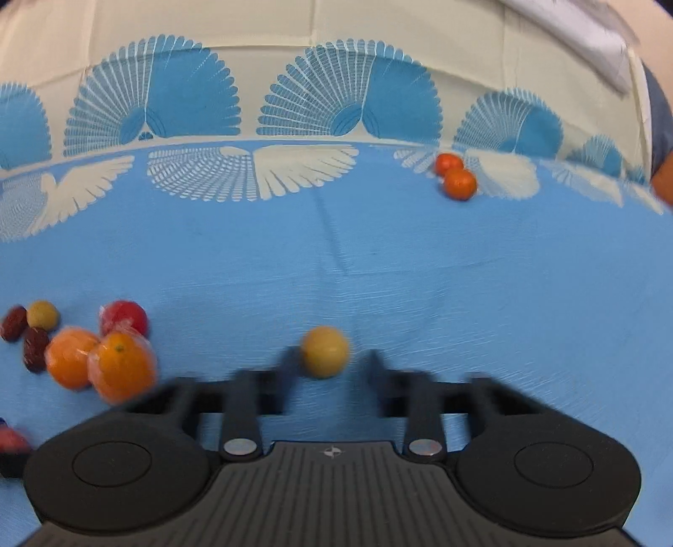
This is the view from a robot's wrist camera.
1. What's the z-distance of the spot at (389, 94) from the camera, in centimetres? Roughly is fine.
About 39 cm
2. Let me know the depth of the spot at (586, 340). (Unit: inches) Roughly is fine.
About 7 in
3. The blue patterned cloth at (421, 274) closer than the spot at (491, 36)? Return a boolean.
True
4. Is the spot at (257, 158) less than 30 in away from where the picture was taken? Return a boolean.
True
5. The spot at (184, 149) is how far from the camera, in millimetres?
About 357 mm
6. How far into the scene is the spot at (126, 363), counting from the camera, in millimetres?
About 121 mm
